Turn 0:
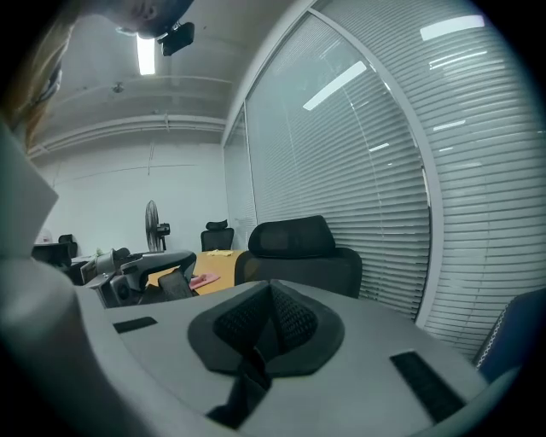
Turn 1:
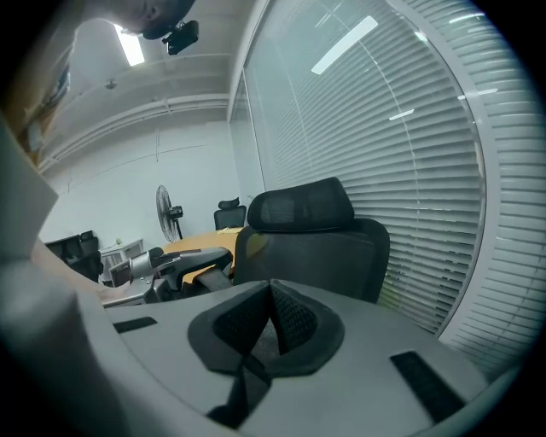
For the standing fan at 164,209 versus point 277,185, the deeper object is the standing fan at 164,209.
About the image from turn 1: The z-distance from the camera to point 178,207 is 59 in.
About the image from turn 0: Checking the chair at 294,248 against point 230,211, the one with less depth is the chair at 294,248.
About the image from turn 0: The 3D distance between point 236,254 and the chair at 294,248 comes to 29 in.
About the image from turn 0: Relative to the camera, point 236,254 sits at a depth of 42 in.
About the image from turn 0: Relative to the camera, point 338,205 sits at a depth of 19 in.
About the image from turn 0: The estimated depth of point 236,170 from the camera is 62 in.
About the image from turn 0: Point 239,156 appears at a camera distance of 55 in.
